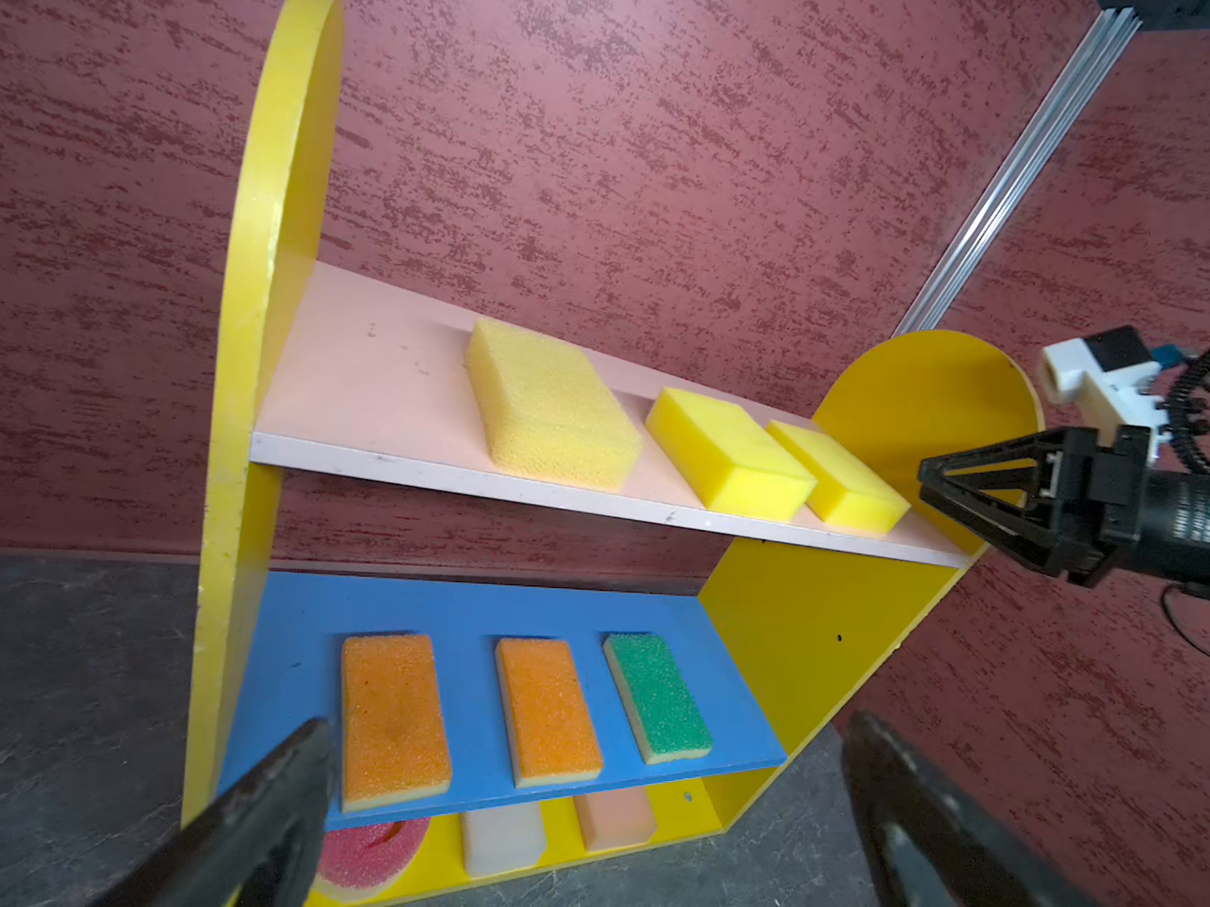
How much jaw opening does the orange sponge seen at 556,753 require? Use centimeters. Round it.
7 centimeters
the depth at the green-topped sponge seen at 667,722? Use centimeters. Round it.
47 centimeters
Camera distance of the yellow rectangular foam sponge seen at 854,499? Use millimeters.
329 millimeters
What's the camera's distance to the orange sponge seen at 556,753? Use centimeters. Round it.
40 centimeters
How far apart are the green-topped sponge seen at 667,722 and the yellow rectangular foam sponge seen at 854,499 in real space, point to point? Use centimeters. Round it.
27 centimeters
